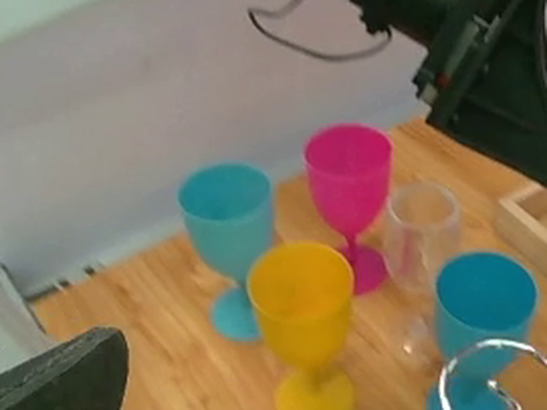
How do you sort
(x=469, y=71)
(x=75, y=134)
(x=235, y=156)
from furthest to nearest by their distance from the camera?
(x=235, y=156) → (x=75, y=134) → (x=469, y=71)

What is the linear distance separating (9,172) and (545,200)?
1.879 feet

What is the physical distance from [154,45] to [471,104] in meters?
0.519

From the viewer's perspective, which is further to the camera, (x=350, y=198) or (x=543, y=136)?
(x=350, y=198)

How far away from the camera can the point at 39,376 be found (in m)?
0.121

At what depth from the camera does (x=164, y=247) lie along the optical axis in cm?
90.1

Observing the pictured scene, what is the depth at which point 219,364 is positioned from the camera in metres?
0.776

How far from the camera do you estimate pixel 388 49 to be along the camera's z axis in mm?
1030

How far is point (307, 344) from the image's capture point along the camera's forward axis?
0.620 m

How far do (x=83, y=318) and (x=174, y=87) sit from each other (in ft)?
0.872

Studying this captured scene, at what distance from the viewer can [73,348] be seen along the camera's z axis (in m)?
0.135

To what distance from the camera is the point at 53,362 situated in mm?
127

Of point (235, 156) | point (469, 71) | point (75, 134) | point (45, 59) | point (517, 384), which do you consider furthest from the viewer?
point (235, 156)

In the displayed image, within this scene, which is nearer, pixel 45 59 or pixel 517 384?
pixel 517 384

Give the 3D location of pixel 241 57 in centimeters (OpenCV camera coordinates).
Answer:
(-3.4, -16.7, 91.8)

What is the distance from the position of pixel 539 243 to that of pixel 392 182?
21.1cm

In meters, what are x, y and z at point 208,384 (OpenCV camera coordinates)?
(-0.060, 0.172, 0.759)

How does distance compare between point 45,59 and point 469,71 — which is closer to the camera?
point 469,71

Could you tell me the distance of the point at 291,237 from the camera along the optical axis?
2.933ft

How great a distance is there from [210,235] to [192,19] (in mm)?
279

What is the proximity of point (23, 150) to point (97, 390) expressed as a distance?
0.736m

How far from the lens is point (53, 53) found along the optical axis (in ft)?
2.624

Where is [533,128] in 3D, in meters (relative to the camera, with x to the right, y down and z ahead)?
(0.134, -0.040, 0.394)
